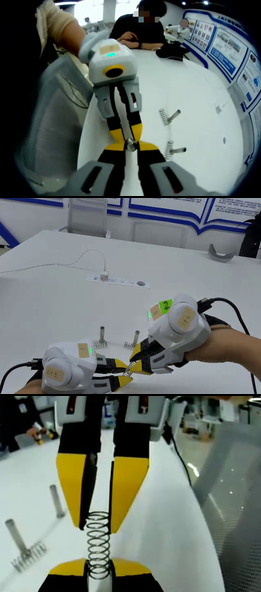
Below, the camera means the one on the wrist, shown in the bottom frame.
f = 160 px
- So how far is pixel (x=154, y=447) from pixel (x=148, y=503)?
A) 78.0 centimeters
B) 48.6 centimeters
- B
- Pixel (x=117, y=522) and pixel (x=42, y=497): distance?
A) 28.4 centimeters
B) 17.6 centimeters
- A
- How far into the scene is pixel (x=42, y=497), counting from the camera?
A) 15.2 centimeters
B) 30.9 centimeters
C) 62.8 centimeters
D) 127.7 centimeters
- B
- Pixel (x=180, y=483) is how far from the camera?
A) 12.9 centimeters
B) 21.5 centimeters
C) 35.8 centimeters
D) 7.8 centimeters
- C
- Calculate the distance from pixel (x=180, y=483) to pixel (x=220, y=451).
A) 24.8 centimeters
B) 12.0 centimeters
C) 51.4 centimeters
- B
